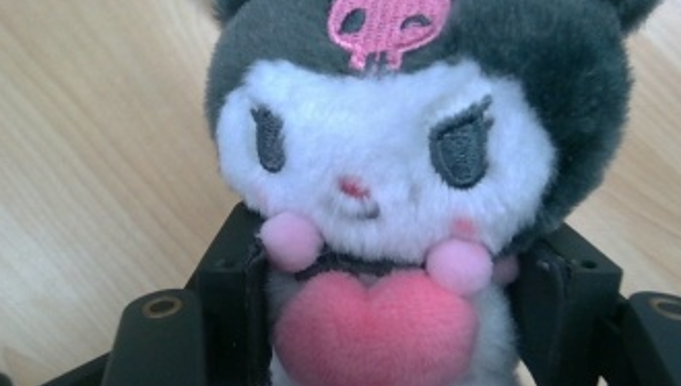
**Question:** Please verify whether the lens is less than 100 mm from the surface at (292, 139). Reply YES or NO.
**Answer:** YES

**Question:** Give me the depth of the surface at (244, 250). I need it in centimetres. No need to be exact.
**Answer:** 7 cm

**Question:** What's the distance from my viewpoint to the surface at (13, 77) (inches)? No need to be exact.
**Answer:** 12 in

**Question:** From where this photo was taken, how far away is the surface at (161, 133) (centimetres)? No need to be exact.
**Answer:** 29 cm

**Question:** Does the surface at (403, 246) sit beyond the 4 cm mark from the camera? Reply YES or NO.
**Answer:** YES

